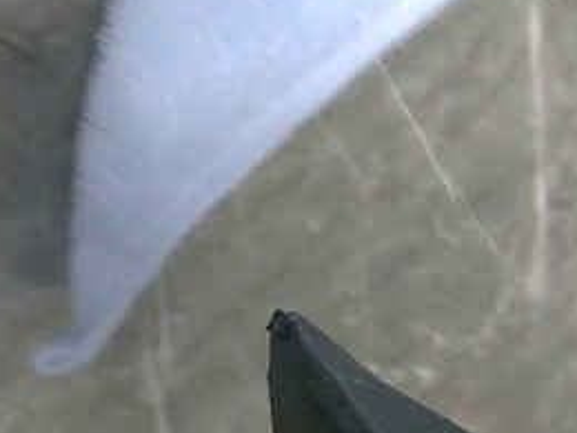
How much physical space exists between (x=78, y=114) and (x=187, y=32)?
0.036 meters

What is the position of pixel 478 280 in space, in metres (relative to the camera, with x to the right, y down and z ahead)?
(0.060, 0.021, 0.291)

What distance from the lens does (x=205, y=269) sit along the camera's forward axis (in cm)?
24.7

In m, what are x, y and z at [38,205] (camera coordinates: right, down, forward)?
(-0.065, -0.003, 0.221)

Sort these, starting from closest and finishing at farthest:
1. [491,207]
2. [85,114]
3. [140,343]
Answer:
[85,114], [140,343], [491,207]

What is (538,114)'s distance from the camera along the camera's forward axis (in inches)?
11.17

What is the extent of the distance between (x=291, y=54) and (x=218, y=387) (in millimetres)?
102

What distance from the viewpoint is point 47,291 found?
228mm

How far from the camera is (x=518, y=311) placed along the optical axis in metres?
0.302

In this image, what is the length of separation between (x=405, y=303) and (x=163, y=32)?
12.1cm

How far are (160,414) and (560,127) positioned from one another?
0.154 m

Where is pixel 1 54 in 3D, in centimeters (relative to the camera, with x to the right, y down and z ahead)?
(-7.1, -4.0, 20.7)

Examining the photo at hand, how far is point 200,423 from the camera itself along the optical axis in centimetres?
26.0

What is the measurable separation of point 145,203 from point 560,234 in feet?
0.488

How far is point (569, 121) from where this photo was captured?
290mm

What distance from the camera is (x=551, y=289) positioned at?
30.6 centimetres

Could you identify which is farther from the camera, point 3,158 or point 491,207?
point 491,207

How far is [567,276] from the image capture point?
307mm

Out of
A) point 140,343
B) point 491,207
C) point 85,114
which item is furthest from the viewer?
point 491,207

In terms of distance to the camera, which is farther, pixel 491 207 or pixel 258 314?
pixel 491 207

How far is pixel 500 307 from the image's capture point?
0.298m

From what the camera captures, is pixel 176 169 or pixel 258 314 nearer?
pixel 176 169
